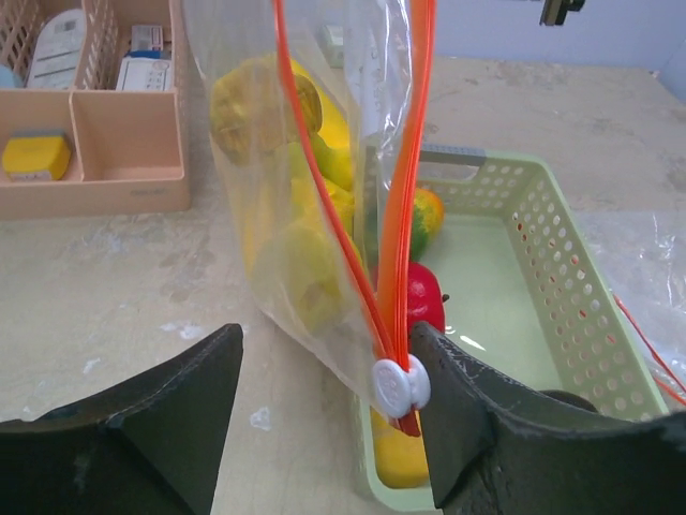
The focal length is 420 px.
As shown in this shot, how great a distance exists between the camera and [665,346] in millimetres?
406

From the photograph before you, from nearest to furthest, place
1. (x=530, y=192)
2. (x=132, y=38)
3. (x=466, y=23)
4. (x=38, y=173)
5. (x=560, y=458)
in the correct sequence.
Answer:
(x=560, y=458) < (x=38, y=173) < (x=530, y=192) < (x=132, y=38) < (x=466, y=23)

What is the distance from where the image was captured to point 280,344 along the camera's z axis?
34.2 cm

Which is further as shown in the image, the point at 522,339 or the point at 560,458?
the point at 522,339

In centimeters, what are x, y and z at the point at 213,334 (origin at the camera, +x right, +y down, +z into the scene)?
(-4.2, 2.3, 12.9)

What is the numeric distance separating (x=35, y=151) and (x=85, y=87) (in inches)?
3.18

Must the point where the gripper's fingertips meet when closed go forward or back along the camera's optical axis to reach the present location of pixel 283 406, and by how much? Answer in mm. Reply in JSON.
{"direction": "forward", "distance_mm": 166}

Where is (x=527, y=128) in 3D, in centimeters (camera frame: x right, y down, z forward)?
(25.7, -19.0, 59.2)

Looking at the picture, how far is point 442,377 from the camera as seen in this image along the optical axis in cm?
10.4

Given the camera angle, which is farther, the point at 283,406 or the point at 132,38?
the point at 132,38

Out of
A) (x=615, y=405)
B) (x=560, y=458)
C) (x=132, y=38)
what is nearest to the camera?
(x=560, y=458)

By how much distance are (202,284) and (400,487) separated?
0.225 metres

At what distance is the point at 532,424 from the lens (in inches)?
2.40

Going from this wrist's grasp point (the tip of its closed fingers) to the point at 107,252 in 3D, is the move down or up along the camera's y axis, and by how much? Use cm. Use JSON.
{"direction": "up", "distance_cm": 3.2}

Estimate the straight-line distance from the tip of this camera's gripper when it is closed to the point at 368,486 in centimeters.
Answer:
12.4

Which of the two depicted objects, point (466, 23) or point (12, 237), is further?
point (466, 23)

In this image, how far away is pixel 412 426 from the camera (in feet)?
0.399

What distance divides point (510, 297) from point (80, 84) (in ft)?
1.453

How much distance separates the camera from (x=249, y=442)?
0.296 m

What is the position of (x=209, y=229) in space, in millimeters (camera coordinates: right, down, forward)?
(-132, -31, 397)

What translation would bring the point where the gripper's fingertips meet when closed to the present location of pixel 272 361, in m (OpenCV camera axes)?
(-0.052, 0.055, 0.185)

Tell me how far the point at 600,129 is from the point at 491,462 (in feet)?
2.293

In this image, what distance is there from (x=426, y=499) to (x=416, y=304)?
12.8 centimetres

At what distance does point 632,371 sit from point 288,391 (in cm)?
25.4

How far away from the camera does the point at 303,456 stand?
0.296 metres

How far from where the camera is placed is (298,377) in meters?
0.329

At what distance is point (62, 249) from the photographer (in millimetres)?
358
